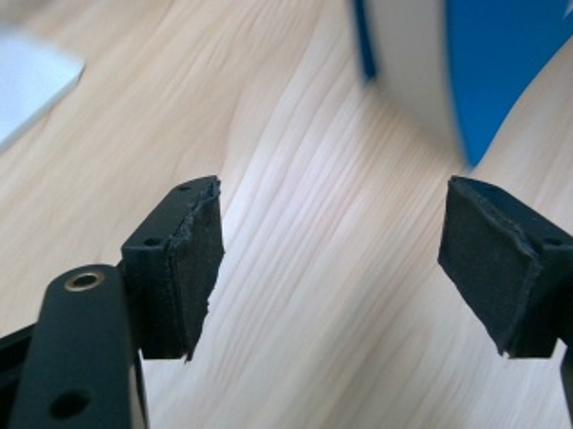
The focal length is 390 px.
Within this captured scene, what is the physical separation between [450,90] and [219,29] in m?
0.152

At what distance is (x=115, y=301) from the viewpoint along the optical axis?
0.222 ft

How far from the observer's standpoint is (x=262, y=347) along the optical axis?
0.145m

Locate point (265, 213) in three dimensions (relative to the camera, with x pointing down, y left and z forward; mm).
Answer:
(0, 9, 170)

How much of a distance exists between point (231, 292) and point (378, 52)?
127 mm

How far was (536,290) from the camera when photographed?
6.4cm

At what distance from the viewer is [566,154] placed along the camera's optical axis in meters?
0.157

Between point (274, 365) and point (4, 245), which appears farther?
point (4, 245)

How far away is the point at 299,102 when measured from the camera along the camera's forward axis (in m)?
0.197

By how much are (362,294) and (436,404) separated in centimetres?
4.4

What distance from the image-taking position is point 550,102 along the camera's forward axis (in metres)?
0.171

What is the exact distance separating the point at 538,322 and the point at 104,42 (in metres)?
0.275

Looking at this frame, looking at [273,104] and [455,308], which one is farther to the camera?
[273,104]

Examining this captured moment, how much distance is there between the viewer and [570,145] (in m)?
0.159

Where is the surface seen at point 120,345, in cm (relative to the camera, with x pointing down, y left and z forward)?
(1.9, 2.4, 5.8)

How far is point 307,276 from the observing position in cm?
15.4

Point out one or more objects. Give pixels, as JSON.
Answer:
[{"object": "book", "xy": [498, 72]}]

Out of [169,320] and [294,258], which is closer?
[169,320]
